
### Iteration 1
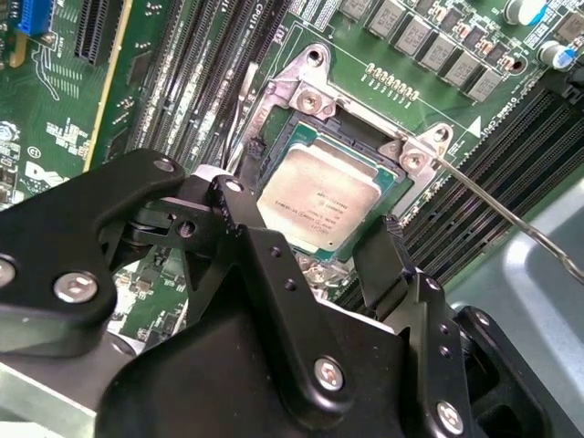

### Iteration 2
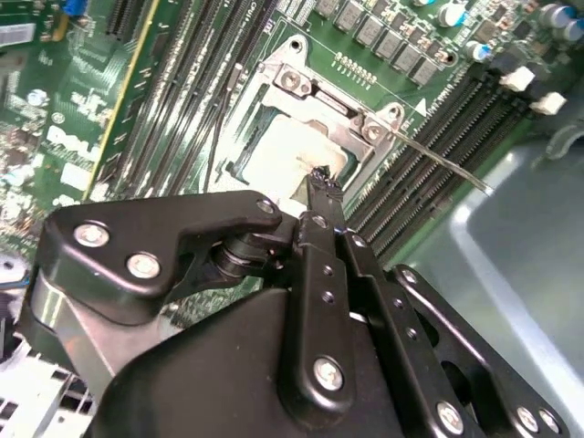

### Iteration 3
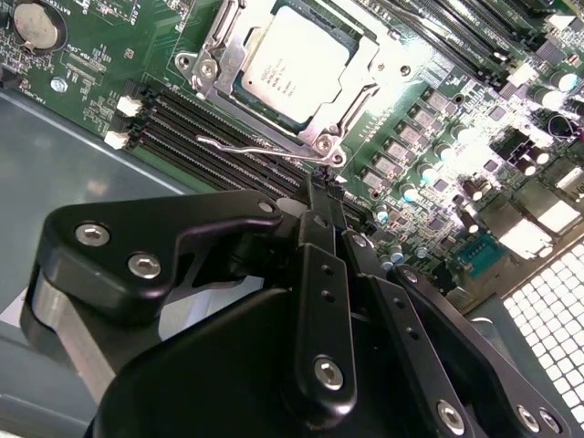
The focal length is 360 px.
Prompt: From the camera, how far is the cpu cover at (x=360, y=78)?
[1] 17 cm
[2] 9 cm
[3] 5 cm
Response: [1] 17 cm

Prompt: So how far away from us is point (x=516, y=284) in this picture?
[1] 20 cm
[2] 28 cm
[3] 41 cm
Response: [1] 20 cm

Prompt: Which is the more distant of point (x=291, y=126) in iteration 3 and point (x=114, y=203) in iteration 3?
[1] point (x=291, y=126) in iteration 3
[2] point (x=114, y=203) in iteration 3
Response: [1] point (x=291, y=126) in iteration 3

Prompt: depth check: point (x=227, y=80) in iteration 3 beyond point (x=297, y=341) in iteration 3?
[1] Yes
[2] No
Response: [1] Yes

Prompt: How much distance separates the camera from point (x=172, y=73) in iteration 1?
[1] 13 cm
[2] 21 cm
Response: [1] 13 cm

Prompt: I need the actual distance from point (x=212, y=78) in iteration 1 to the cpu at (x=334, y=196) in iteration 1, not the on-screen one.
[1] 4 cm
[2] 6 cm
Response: [2] 6 cm

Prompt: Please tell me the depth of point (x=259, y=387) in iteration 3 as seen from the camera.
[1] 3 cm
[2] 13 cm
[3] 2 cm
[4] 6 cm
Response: [4] 6 cm

